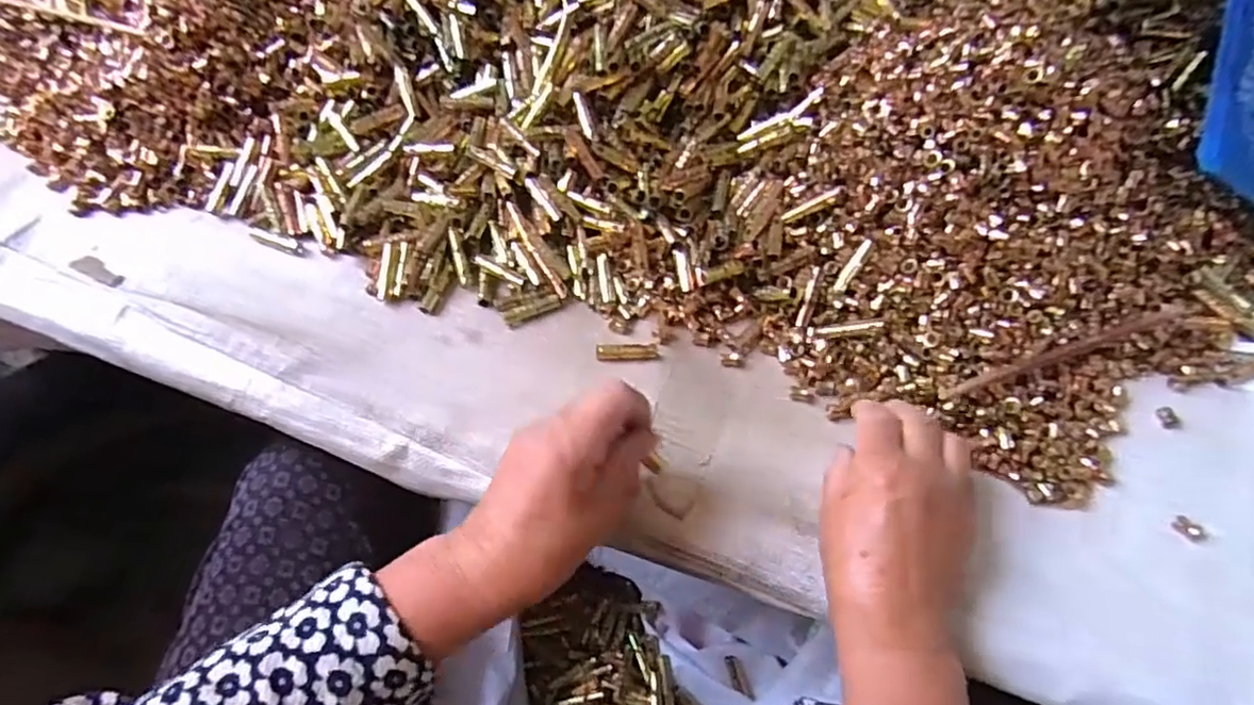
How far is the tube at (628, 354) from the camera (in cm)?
41.5
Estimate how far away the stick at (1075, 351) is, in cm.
39.7
